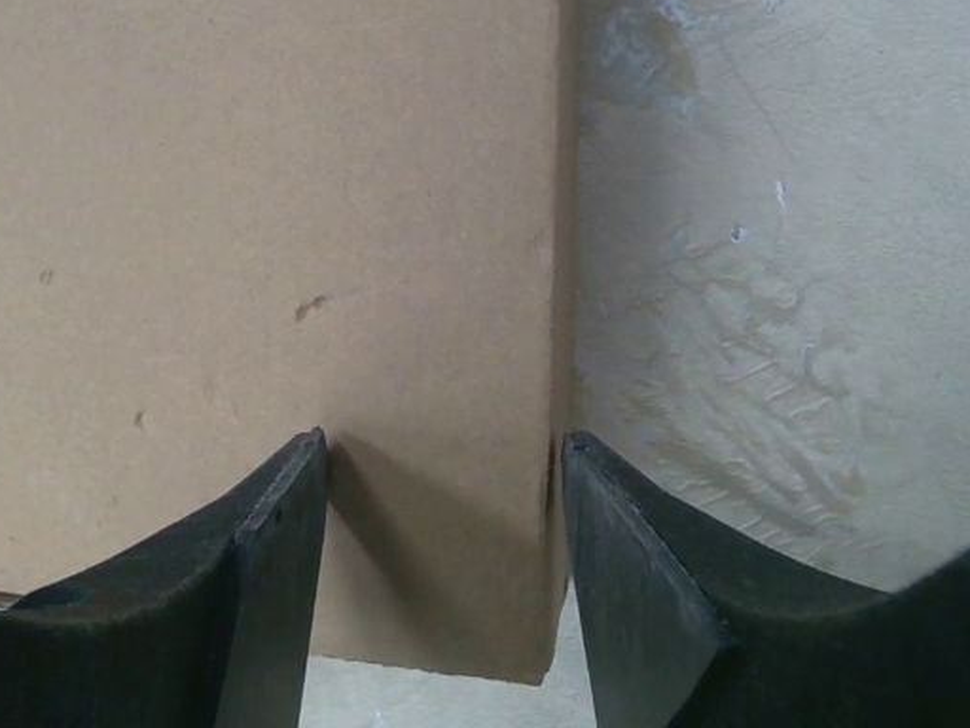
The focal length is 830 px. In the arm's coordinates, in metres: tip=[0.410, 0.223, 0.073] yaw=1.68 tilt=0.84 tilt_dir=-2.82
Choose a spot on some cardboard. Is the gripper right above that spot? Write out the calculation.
Cardboard: at (161, 72)
Where the gripper would land: (448, 429)
Error right in the picture: about -0.057 m
Error up in the picture: about 0.068 m
Picture right, in the arm's axes = (cos(yaw), sin(yaw)) = (cos(1.68), sin(1.68)) = (-0.109, 0.994)
Picture up, in the arm's axes = (-sin(yaw), cos(yaw)) = (-0.994, -0.109)
Move = error right * picture right + error up * picture up = -0.057 * (-0.109, 0.994) + 0.068 * (-0.994, -0.109) = (-0.061, -0.064) m
New position = tip + move = (0.410, 0.223) + (-0.061, -0.064) = (0.349, 0.159) m
Distance to move = sqrt((-0.061)^2 + (-0.064)^2) = 0.088 m
Lined up (within 0.02 m)? 0.088 >= 0.02, so no
